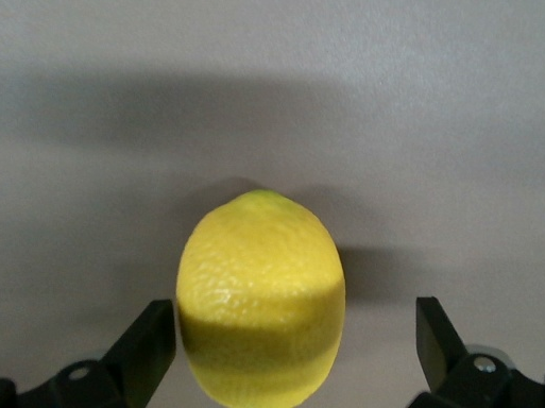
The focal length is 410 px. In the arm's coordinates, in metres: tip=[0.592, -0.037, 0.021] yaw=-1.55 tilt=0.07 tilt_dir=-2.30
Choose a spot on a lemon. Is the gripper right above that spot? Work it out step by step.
Lemon: pixel (260, 279)
Where the gripper would land: (296, 304)
Error right in the picture: about -0.010 m
Error up in the picture: about 0.025 m
Picture right, in the arm's axes = (cos(yaw), sin(yaw)) = (cos(-1.55), sin(-1.55)) = (0.021, -1.000)
Picture up, in the arm's axes = (-sin(yaw), cos(yaw)) = (1.000, 0.021)
Move = error right * picture right + error up * picture up = -0.010 * (0.021, -1.000) + 0.025 * (1.000, 0.021) = (0.025, 0.011) m
Target = tip + move = (0.592, -0.037) + (0.025, 0.011) = (0.617, -0.026) m
Distance to move = sqrt(0.025^2 + 0.011^2) = 0.027 m
Lined up (within 0.02 m)? 0.027 >= 0.02, so no
